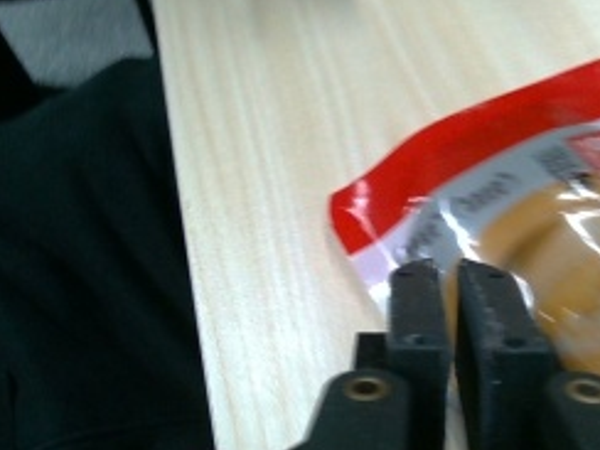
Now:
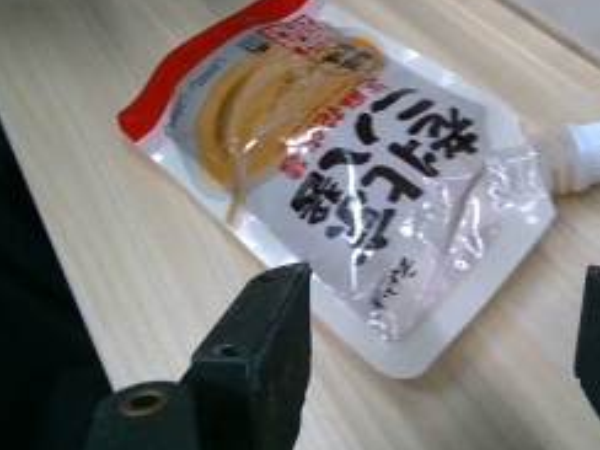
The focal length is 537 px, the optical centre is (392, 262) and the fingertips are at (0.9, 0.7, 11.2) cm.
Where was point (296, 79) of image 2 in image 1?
out of view
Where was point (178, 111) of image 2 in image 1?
[425, 238]
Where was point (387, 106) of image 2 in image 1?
out of view
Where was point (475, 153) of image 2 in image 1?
out of view
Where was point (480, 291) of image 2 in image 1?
out of view
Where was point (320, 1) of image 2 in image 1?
out of view
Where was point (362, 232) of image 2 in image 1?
out of view
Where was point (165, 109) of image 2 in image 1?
[404, 221]
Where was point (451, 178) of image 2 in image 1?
out of view
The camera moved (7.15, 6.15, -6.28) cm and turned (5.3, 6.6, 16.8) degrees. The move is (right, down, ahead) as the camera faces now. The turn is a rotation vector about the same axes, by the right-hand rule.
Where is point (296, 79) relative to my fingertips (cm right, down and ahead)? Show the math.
Same point in image 1: out of view, so can't triangulate
Estimated depth ≈ 18.2 cm
Right of the camera = (x - centre x) × depth / focal length = (296 - 392) × 18.2 / 537 = -3.3 cm
Down from the camera = (y - centre y) × depth / focal length = (79 - 262) × 18.2 / 537 = -6.2 cm
Offset = (right, down, depth) - fingertips = (-3.3, -6.2, 18.2) - (0.9, 0.7, 11.2) = (-4.2, -6.9, 7.0) cm
Between the fingers? no
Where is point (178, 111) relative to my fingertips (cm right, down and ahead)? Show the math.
Same point in image 1: (425, 238)
Lens distortion: small
Without the rotation = (425, 238) rotated by (-5.3, -6.6, -16.8) degrees = (363, 288)
Disparity in x = 363 - 178 = 185 px
Pixels from centre = 363 - 392 = -29 px
Depth = (focal length × move right - pixels from centre × move ahead) / disparity = (537 × 7.15 - (-29) × (-6.28)) / 185 = (3839.55 - 182.12) / 185 = 3657.43 / 185 = 19.8 cm
Right of the camera = (x - centre x) × depth / focal length = (178 - 392) × 19.8 / 537 = -7.9 cm
Down from the camera = (y - centre y) × depth / focal length = (111 - 262) × 19.8 / 537 = -5.6 cm
Offset = (right, down, depth) - fingertips = (-7.9, -5.6, 19.8) - (0.9, 0.7, 11.2) = (-8.8, -6.3, 8.6) cm
Between the fingers? no
